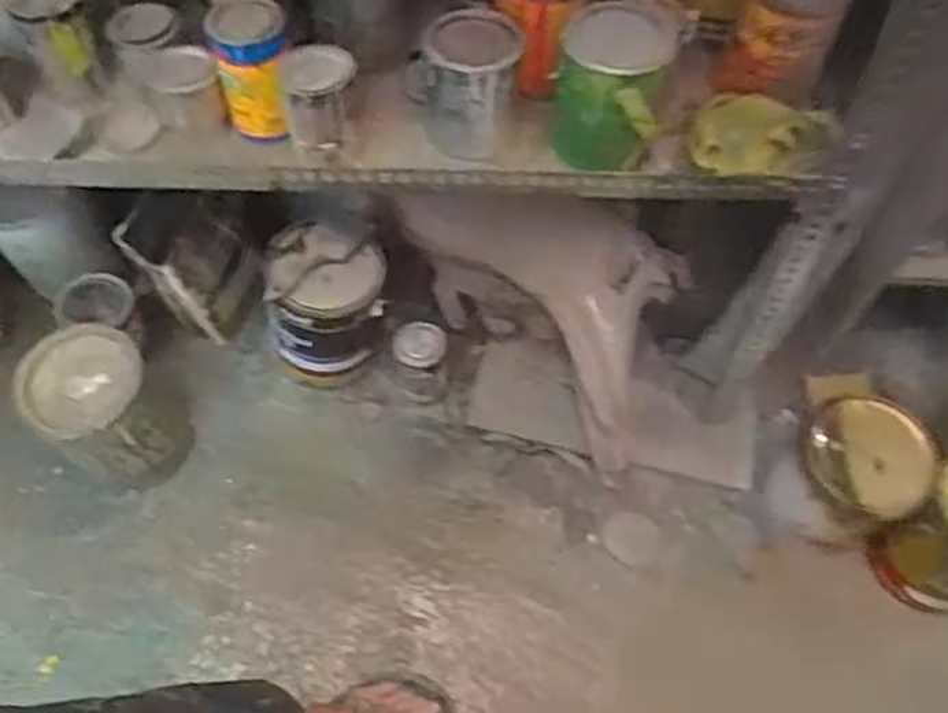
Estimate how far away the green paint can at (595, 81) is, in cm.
86.3
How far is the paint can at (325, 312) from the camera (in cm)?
129.2
